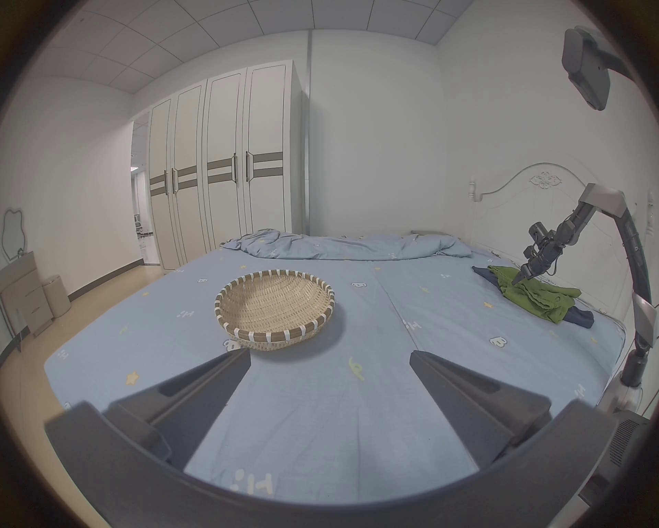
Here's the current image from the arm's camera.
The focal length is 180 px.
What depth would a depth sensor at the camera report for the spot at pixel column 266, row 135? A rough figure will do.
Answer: roughly 114 cm
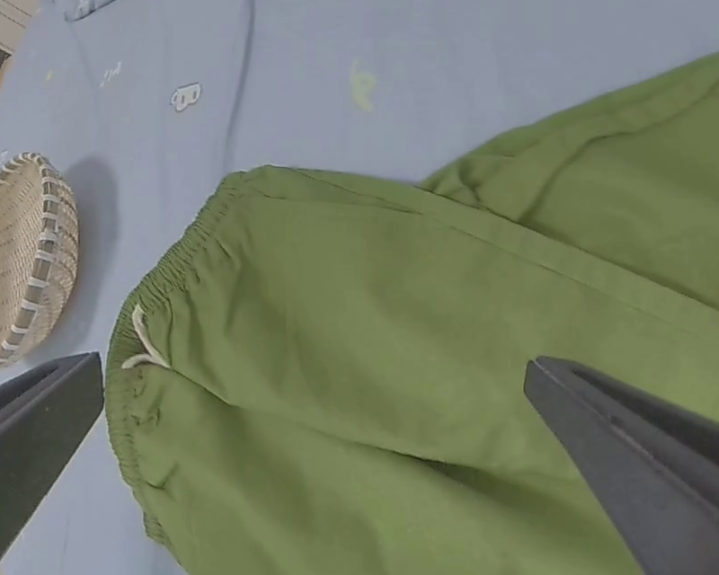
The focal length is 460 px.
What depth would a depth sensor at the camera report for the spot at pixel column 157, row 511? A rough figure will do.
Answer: roughly 32 cm
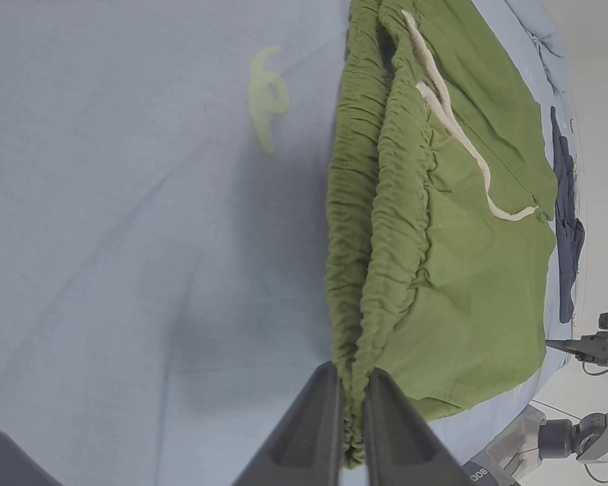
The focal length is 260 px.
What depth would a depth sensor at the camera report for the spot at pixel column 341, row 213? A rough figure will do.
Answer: roughly 11 cm
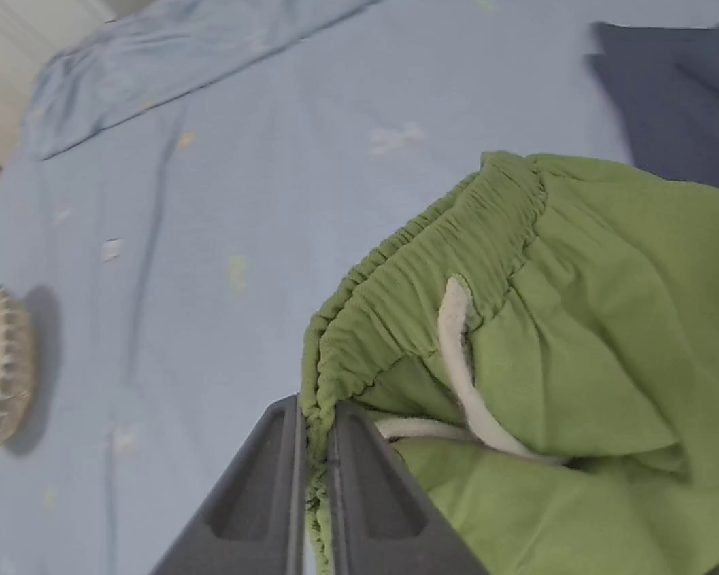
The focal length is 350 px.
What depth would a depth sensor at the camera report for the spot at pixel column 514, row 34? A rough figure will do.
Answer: roughly 31 cm
